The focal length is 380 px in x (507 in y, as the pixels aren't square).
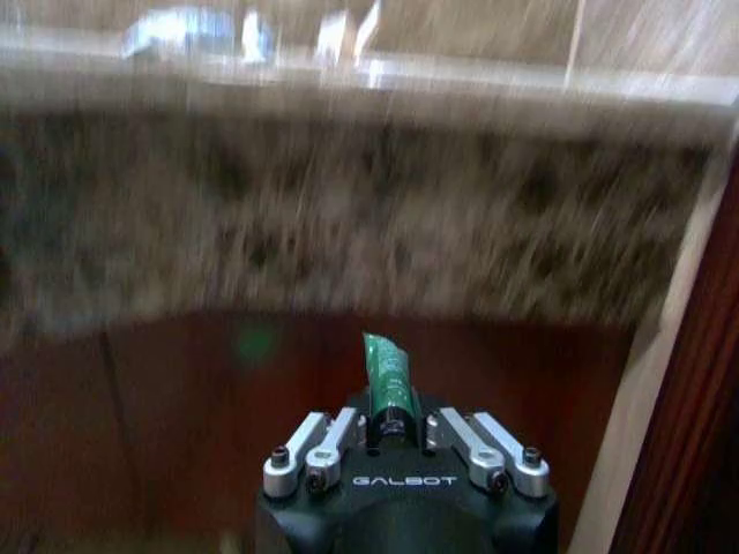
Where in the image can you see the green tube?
[387, 379]

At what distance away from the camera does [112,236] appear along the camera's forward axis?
0.410m

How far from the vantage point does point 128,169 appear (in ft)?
1.268

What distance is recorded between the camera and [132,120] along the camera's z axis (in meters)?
0.368
